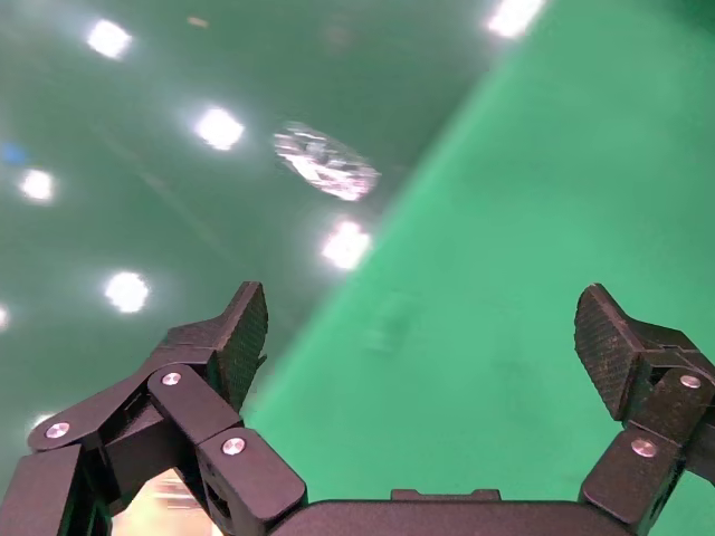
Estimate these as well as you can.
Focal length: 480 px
How much farther into the scene does the spot at [674, 214] lie than the spot at [161, 438]? Report lengths in metres.
Answer:
Around 0.091 m
Which is further off, the spot at [97, 436] or the spot at [617, 251]?
Answer:
The spot at [617, 251]
What's the distance from my viewpoint to the spot at [666, 172]? Report lengths in metres.
Answer:
Around 0.194 m
How far apart, point to point, are the spot at [617, 251] and the spot at [666, 172]? Report lengths in metres.
Answer:
Around 0.038 m
How far off is the spot at [631, 261] from whoever took this picture? Report lengths in metres.
Answer:
Around 0.200 m
What is the distance between the camera and the spot at [694, 175]? Report lengths in metres.
Answer:
Around 0.191 m
